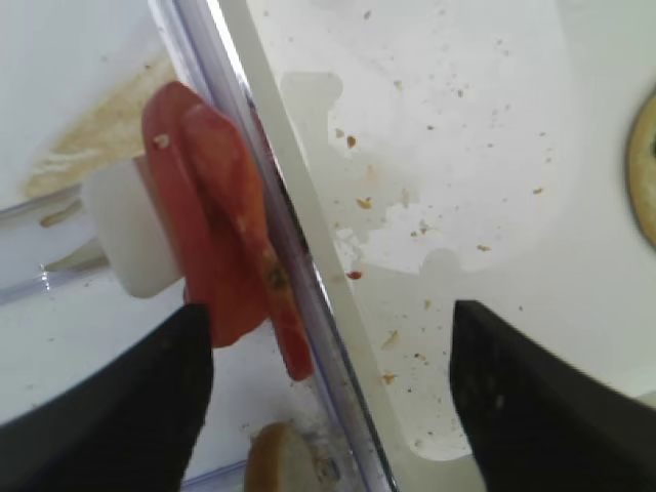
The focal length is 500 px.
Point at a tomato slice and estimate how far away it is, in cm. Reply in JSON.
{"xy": [206, 176], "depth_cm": 14.0}
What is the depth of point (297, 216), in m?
0.195
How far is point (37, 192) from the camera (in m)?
0.191
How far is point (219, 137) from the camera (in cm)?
12.8
